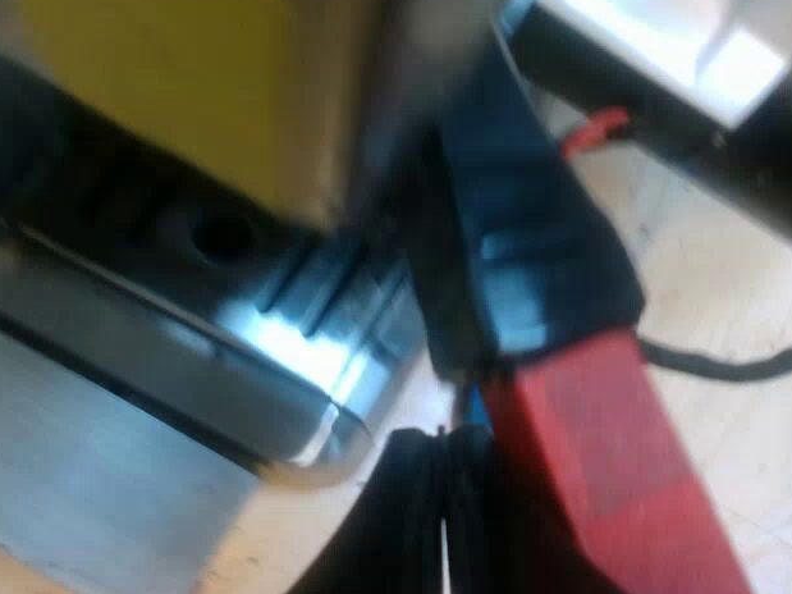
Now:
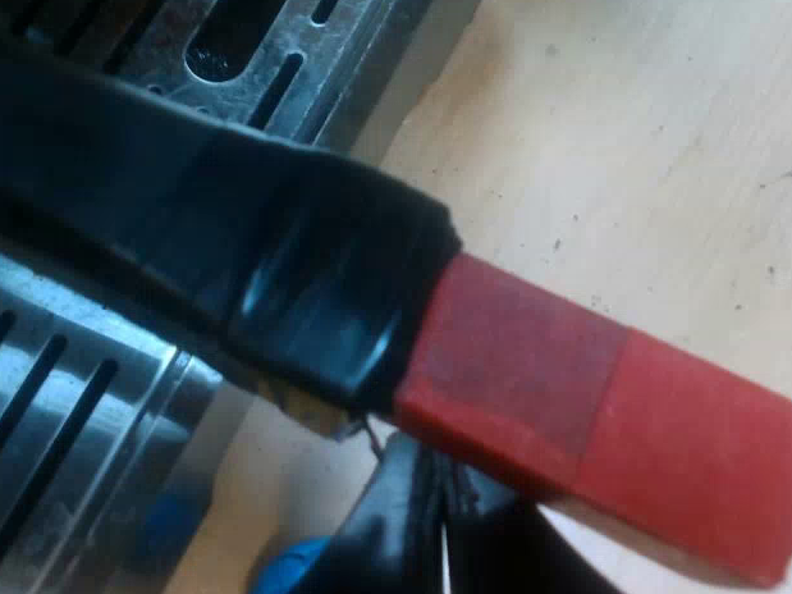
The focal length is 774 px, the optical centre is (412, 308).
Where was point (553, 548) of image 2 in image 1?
on the gripper
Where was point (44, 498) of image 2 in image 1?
[366, 259]
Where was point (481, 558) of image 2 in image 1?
on the gripper
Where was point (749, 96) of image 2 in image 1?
out of view
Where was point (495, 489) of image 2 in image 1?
on the gripper
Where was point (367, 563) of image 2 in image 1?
on the gripper
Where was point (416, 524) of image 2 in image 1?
on the gripper
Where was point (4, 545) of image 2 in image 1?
[337, 292]
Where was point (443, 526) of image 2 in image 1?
on the gripper
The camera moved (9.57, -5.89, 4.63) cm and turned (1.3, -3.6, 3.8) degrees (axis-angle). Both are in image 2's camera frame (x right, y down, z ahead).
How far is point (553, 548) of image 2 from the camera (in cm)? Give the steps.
Match in image 1: it moves with the camera, so can't triangulate
Depth ~ 8.2 cm
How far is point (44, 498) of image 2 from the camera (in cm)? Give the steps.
Match in image 1: (366, 259)
Lens distortion: small
Corrected for the turn = (366, 259) rotated by (-1.3, 3.6, -3.8) degrees = (412, 278)
Parallax in x = 412 - 44 = 368 px
Pixels from centre = 412 - 412 = 0 px
Depth = (focal length * move right - pixels from centre * move ahead) / parallax = (774 * 9.57 - 0 * 4.63) / 368 = (7407.18 - 0) / 368 = 7407.18 / 368 = 20.1 cm
